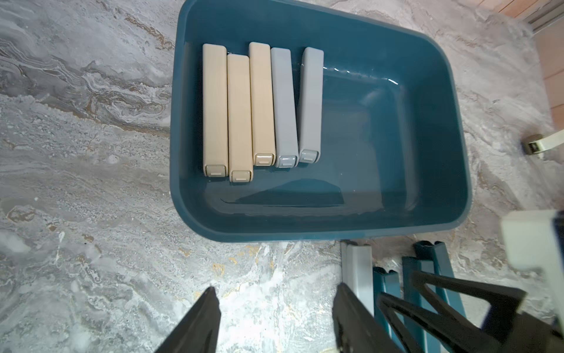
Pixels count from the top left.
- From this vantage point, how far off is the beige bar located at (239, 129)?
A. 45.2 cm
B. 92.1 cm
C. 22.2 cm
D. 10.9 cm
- C. 22.2 cm
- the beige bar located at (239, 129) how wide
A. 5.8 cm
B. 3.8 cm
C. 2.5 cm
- C. 2.5 cm
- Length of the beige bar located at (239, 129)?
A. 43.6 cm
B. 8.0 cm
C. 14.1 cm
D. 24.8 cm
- C. 14.1 cm
